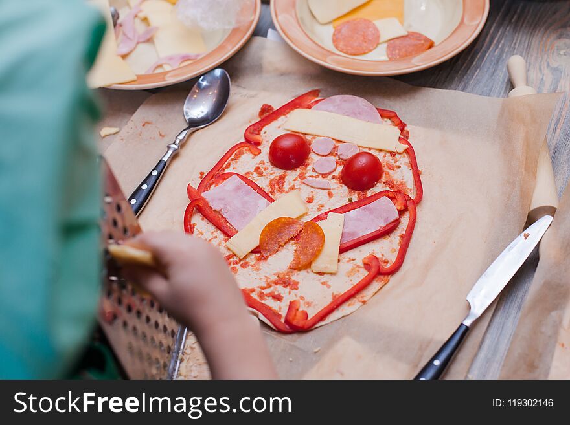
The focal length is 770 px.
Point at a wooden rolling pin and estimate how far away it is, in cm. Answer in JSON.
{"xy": [544, 163], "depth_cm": 81.6}
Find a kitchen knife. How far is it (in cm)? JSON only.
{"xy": [488, 293], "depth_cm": 74.5}
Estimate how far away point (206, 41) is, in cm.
97.8
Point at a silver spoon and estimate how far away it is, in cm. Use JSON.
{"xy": [196, 119], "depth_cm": 89.8}
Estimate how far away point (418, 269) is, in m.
0.786
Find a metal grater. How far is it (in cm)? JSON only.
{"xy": [130, 309], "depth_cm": 62.0}
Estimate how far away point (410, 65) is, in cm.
88.2
